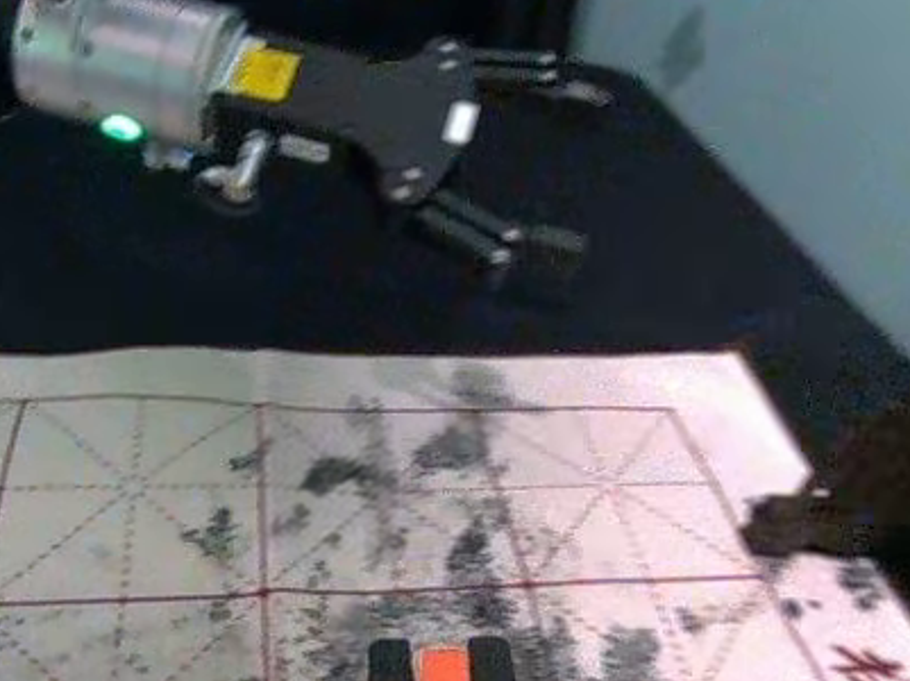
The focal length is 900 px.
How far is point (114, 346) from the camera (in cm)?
41.7
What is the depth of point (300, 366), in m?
0.422
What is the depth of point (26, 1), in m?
0.325
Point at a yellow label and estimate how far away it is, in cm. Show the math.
Pixel: (268, 71)
Opposite edges: (237, 66), (294, 81)
Size in pixels = sqrt((294 - 237)**2 + (81 - 66)**2) = 59 px
Actual size ~ 2.3 cm
Depth = focal length * actual size / size in pixels = 900 * 2.3 / 59 = 35.1 cm
